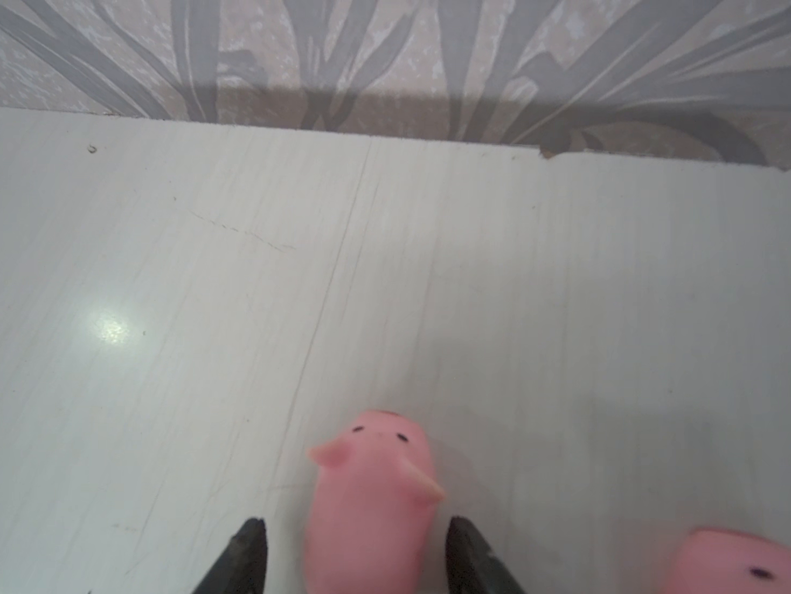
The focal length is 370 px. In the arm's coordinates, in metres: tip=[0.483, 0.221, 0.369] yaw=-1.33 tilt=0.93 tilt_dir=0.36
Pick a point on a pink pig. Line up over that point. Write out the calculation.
Pink pig: pixel (377, 491)
Where the gripper would land: (346, 535)
Offset right in the image ≈ 0.010 m
Offset up in the image ≈ 0.009 m
Image right, in the arm's axes = (cos(yaw), sin(yaw)) = (cos(-1.33), sin(-1.33)) = (0.238, -0.971)
Image up, in the arm's axes = (-sin(yaw), cos(yaw)) = (0.971, 0.238)
Move = offset right × image right + offset up × image up = 0.010 × (0.238, -0.971) + 0.009 × (0.971, 0.238) = (0.011, -0.008) m
Goal = tip + move = (0.483, 0.221) + (0.011, -0.008) = (0.494, 0.213) m
Distance to move = √(0.011² + (-0.008)²) = 0.014 m
Lined up before moving (within 0.02 m)? 0.014 < 0.02, so yes
